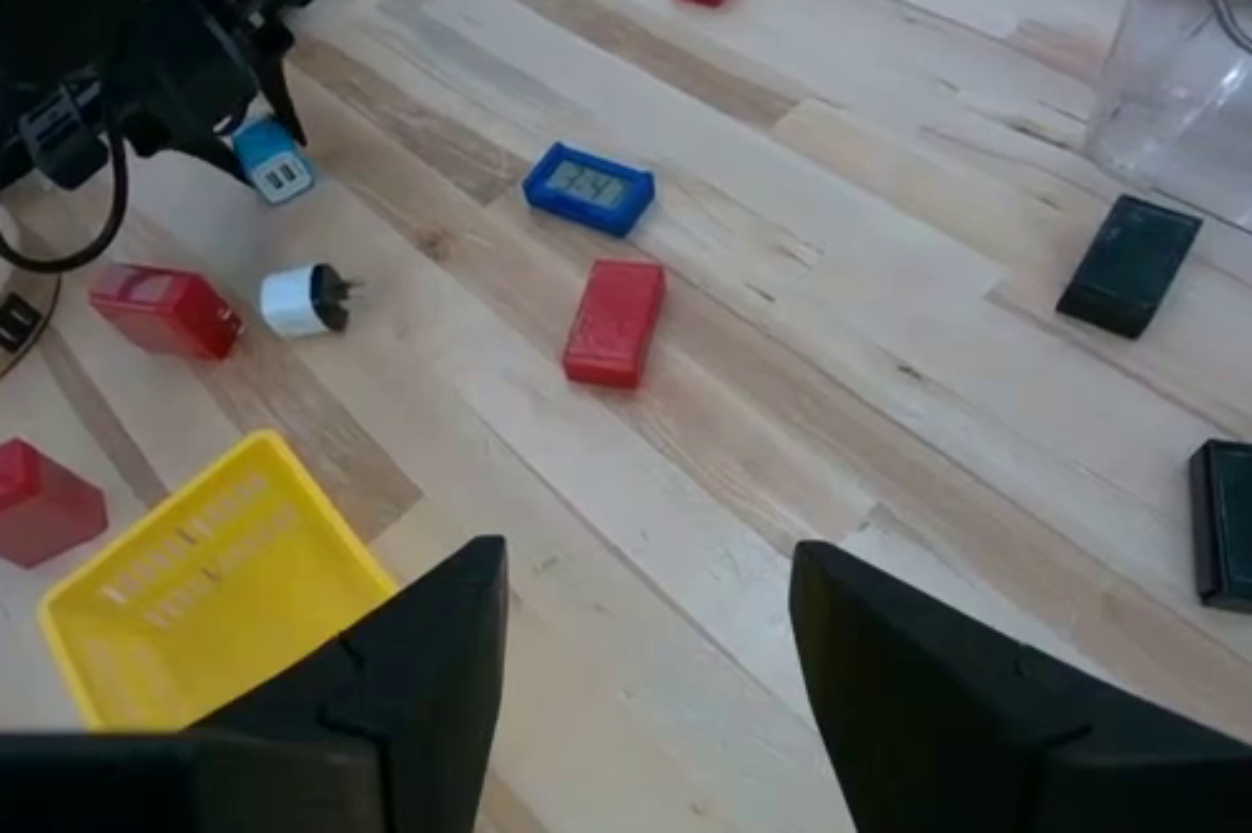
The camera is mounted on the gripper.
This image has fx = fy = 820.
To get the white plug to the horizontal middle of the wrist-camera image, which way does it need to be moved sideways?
Right
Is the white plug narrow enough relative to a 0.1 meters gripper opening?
Yes
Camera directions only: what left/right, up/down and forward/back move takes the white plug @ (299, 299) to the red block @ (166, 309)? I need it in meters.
Left 0.064 meters, then down 0.006 meters, then back 0.007 meters
